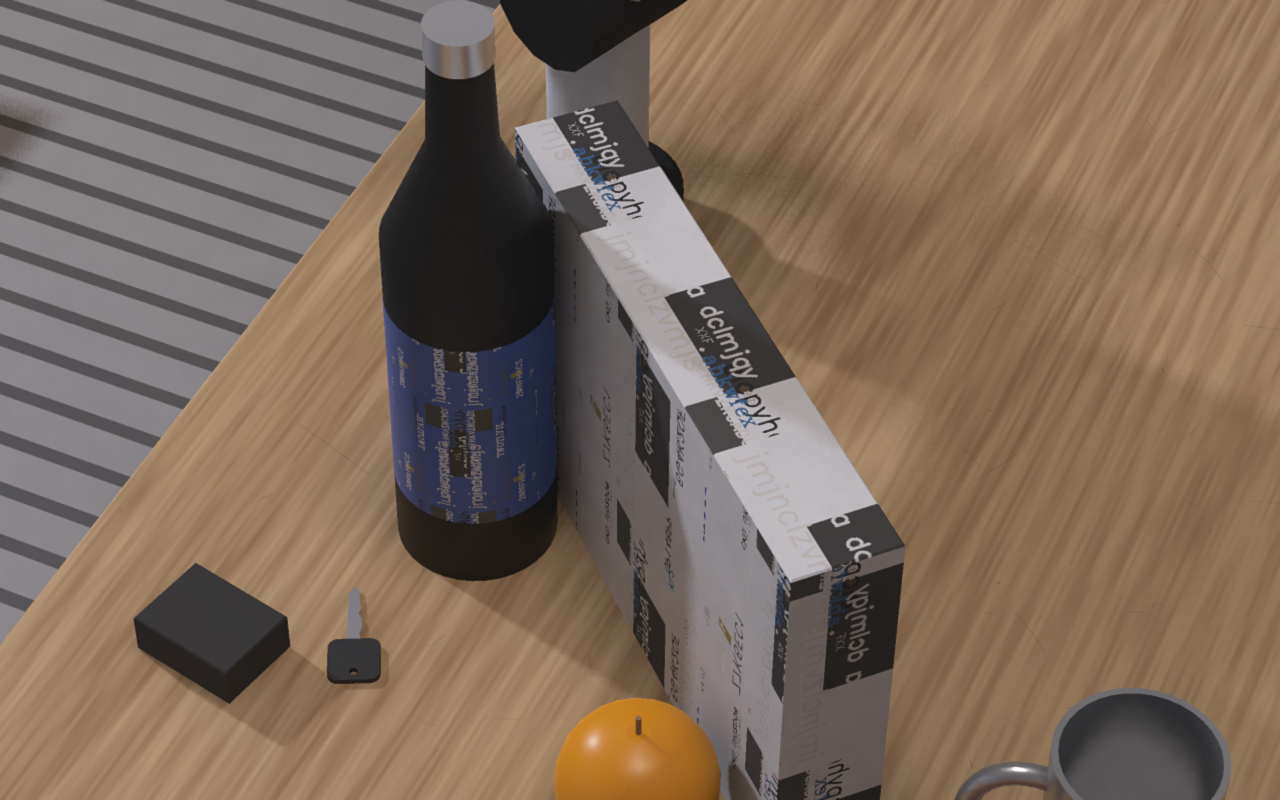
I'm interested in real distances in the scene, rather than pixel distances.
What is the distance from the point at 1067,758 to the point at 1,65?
1959 mm

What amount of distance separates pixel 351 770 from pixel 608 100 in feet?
1.196

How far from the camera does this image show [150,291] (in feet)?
9.379

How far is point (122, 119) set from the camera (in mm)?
3023

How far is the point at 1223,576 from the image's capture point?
1508 millimetres

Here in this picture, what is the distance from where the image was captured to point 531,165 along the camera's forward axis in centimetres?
142.2

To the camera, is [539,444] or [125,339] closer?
[539,444]

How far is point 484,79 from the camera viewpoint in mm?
1323

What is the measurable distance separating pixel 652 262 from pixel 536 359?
0.271ft

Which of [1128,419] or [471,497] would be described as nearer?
[471,497]

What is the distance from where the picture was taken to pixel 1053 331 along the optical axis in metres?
1.623

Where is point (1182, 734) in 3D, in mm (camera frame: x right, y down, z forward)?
(225, 139, 1338)

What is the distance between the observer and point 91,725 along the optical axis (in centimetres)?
144.0

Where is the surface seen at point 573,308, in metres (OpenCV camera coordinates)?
(-0.029, -0.040, 1.422)

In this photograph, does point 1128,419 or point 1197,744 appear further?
point 1128,419

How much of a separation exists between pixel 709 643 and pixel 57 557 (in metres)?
1.365

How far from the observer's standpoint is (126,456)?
2.717 m
